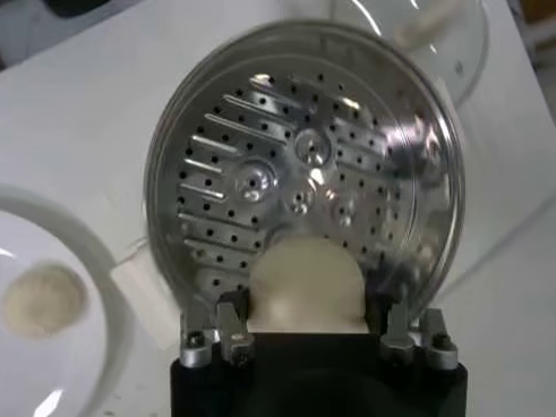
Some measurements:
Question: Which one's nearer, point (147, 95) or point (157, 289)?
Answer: Point (157, 289).

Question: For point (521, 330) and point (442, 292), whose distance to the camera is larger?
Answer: Point (442, 292).

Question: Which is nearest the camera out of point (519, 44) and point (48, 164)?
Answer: Point (48, 164).

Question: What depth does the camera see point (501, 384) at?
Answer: ~45.6 centimeters.

